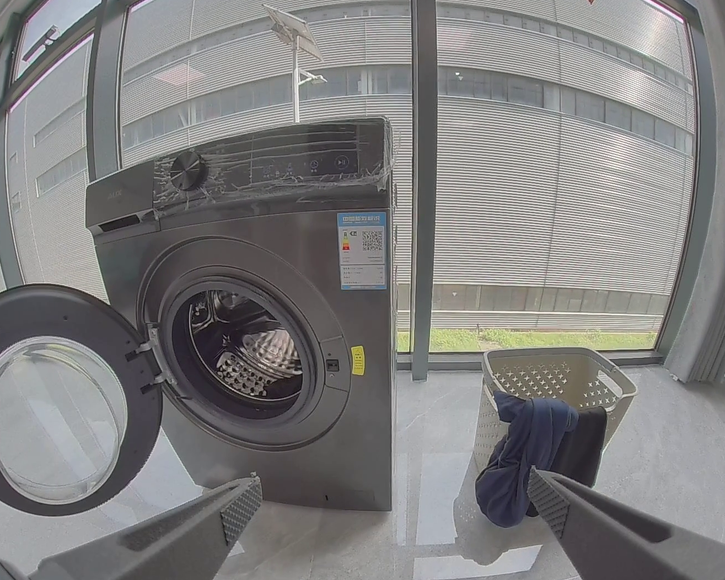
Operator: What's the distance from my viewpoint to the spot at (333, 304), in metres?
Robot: 0.433 m
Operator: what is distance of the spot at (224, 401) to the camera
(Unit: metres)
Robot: 0.579 m
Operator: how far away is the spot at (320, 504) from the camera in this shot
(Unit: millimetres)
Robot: 603 mm
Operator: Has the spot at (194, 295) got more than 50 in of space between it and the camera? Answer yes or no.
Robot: No
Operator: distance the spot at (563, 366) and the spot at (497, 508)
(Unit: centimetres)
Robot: 46.7 cm
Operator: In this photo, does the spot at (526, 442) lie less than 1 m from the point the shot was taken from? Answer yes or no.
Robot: Yes
